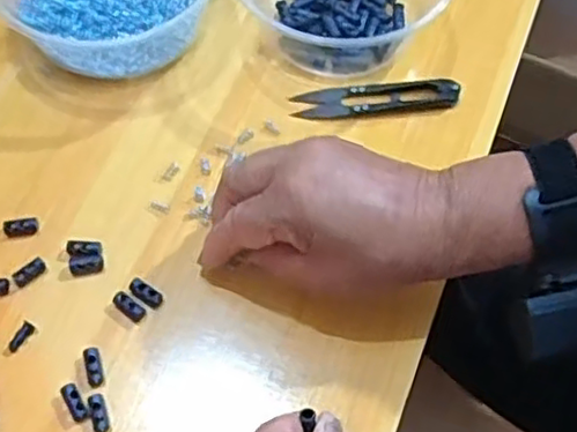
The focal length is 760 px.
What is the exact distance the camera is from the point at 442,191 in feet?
1.19

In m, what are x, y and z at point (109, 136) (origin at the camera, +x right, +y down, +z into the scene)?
(-0.109, -0.048, 0.468)

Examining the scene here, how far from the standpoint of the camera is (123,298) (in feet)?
1.35

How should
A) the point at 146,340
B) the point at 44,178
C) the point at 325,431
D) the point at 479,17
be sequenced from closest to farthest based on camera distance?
the point at 325,431 → the point at 146,340 → the point at 44,178 → the point at 479,17

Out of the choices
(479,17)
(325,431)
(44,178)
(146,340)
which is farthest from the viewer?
(479,17)

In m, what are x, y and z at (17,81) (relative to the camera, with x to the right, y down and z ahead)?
(-0.171, -0.085, 0.485)

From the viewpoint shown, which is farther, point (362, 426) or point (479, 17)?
point (479, 17)

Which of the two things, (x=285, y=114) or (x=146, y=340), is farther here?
(x=285, y=114)

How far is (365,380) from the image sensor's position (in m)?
0.39

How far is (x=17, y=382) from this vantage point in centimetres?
39.0

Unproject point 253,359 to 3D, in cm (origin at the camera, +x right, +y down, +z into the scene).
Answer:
(-1.8, 7.6, 39.9)

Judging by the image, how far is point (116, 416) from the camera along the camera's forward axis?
0.38 meters

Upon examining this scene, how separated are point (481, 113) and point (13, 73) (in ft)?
0.97

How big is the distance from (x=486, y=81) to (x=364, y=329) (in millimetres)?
187

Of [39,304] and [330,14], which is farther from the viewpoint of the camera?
[330,14]

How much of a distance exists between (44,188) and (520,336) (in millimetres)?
278

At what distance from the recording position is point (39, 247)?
1.400 ft

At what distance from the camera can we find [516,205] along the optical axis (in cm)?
34.9

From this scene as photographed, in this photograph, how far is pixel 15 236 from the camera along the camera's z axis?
42.9 centimetres

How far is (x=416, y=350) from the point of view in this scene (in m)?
0.40

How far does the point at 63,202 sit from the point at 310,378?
176mm

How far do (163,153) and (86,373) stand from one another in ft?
0.46

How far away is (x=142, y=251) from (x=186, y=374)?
0.248 feet
